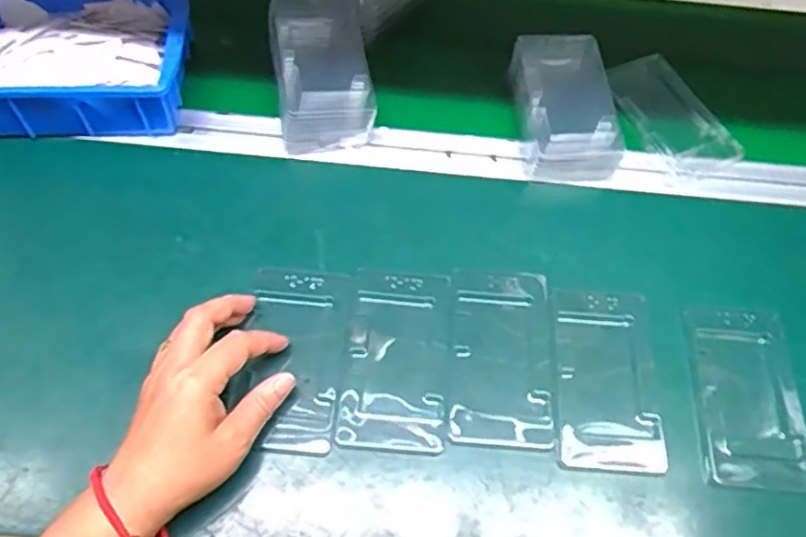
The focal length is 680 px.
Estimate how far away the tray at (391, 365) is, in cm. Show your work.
Edges: (402, 275), (390, 454)
Real span ~ 12.9 cm
Span in pixels = sqrt((402 - 390)**2 + (454 - 275)**2) = 179 px
Distance from the camera = focal length * real span / span in pixels = 680 * 12.9 / 179 = 49.0 cm
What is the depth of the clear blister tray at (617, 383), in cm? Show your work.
Edges: (607, 294), (614, 474)
Real span ~ 13.0 cm
Span in pixels = sqrt((614 - 607)**2 + (474 - 294)**2) = 180 px
Distance from the camera = focal length * real span / span in pixels = 680 * 13.0 / 180 = 49.1 cm
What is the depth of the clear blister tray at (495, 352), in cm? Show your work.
Edges: (501, 274), (501, 449)
Real span ~ 12.7 cm
Span in pixels = 449 - 274 = 175 px
Distance from the camera = focal length * real span / span in pixels = 680 * 12.7 / 175 = 49.3 cm
